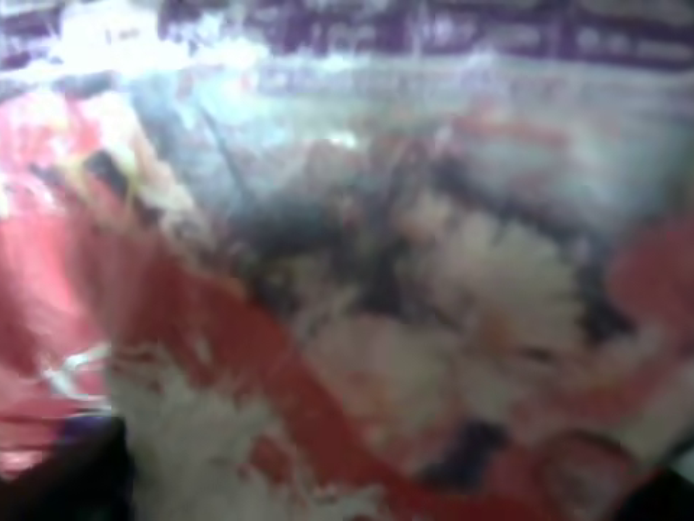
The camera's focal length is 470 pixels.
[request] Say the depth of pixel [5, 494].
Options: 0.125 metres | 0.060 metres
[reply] 0.060 metres
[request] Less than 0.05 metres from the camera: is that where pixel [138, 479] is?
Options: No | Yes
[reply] No
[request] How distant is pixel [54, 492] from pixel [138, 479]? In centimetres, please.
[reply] 1.7 centimetres
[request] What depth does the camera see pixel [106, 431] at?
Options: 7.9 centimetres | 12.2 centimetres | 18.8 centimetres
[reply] 7.9 centimetres
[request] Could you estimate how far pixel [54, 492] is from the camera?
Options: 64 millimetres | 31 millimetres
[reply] 64 millimetres
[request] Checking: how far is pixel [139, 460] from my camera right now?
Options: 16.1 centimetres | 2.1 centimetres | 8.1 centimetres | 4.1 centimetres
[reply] 8.1 centimetres
